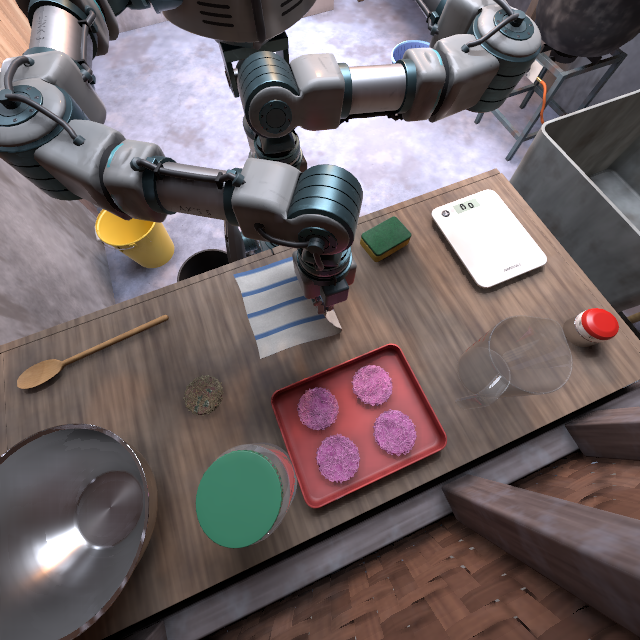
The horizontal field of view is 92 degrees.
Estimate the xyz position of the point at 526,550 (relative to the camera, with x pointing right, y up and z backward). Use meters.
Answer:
(0.229, -0.256, -0.343)

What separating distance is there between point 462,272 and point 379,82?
1.383 ft

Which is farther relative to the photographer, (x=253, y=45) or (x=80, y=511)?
(x=253, y=45)

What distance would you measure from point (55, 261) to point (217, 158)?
1101mm

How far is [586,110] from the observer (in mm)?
779

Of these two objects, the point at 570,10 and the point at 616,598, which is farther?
the point at 570,10

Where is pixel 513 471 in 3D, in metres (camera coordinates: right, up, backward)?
(0.361, -0.282, -0.575)

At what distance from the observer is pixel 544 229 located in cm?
70.2

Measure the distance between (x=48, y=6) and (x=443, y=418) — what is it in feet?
2.66

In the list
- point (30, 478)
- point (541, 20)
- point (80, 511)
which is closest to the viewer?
point (30, 478)

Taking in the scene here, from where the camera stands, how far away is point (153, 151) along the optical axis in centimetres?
30.7

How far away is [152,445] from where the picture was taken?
0.56 metres

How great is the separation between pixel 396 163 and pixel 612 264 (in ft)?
4.64

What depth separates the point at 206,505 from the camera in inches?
15.29

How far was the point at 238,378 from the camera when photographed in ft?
1.96

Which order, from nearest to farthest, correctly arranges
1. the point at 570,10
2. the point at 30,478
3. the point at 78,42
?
the point at 78,42 → the point at 30,478 → the point at 570,10

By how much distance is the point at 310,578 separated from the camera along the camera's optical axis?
52.4 cm

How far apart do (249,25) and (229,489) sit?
701 millimetres

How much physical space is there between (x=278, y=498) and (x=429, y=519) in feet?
1.06

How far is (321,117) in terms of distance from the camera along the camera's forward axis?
0.38 metres

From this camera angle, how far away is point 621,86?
5.464 ft

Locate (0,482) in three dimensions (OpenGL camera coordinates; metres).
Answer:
(-0.464, -0.236, -0.449)

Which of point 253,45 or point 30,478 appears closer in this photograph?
point 30,478
